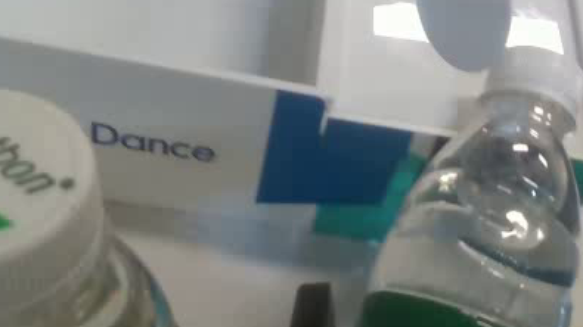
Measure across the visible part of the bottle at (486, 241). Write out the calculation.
Actual size ≈ 5.3 cm
Opposite edges: (403, 212), (576, 272)
Size in pixels = √((576 - 403)² + (272 - 212)²) = 183 px
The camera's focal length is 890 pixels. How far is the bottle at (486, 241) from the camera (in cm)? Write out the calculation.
Depth = focal length · actual size / size in pixels = 890 · 5.3 / 183 = 25.8 cm
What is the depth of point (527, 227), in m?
0.26
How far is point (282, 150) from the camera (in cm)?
31.4
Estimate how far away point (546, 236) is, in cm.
25.6
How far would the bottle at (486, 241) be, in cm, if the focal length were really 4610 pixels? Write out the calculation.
Depth = focal length · actual size / size in pixels = 4610 · 5.3 / 183 = 133.5 cm
